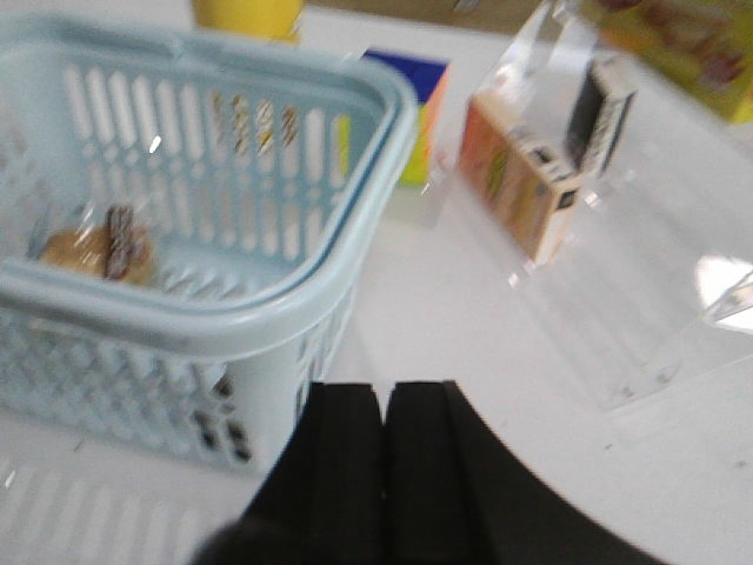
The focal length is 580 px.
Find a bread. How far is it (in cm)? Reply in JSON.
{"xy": [82, 251], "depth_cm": 43.7}
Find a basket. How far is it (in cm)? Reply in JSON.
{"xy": [235, 311], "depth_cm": 22.8}
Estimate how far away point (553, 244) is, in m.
0.50
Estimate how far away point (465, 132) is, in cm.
57.1
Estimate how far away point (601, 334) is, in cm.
46.4
